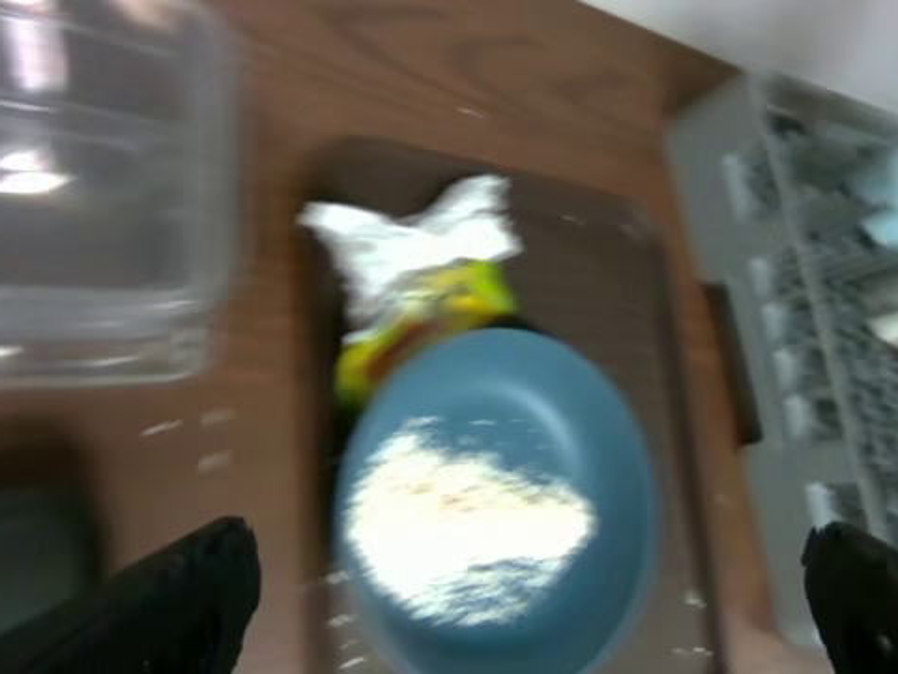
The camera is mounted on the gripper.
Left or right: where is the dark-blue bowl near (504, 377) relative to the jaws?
left
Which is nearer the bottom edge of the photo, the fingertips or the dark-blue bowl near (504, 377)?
the fingertips
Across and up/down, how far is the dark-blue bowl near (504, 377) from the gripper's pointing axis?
left 1.8 cm / down 12.2 cm
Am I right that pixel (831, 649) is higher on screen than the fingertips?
no
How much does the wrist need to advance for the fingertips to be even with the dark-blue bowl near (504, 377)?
27.0 cm
